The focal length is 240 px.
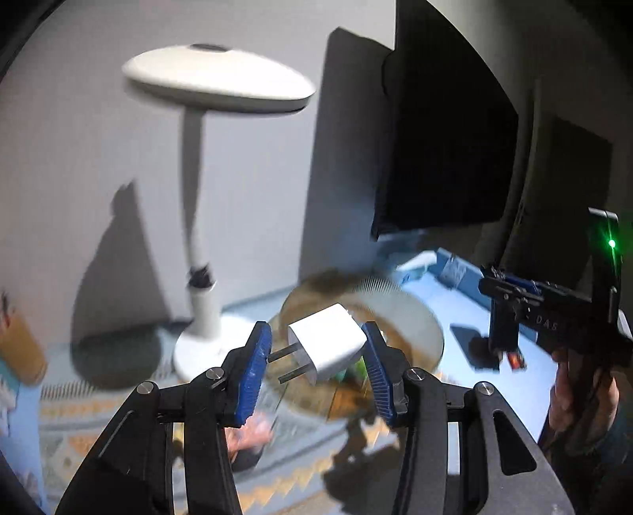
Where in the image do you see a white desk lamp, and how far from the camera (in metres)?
(197,317), 0.334 metres

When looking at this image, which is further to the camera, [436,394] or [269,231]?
[269,231]

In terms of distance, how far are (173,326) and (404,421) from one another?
434 millimetres

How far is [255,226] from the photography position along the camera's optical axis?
1.322ft

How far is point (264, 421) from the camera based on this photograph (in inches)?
9.96

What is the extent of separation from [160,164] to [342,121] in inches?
12.48

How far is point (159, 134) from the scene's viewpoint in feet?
0.811

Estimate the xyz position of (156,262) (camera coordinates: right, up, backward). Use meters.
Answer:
(-0.251, 0.004, -0.330)

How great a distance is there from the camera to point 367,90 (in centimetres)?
37.9

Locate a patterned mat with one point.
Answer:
[300,483]

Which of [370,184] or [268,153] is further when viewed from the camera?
[370,184]

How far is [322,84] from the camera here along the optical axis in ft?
1.094

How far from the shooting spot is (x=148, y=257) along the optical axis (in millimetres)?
319

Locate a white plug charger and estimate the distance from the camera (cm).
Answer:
[328, 340], 11.1 cm

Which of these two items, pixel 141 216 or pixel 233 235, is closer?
pixel 141 216

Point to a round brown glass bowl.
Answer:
(415, 317)

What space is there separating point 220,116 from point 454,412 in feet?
1.275

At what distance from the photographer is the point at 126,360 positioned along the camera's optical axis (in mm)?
295

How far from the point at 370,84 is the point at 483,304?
0.606m

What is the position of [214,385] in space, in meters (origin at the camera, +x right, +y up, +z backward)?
(-0.034, -0.041, -0.070)

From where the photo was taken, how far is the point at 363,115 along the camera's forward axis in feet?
1.331
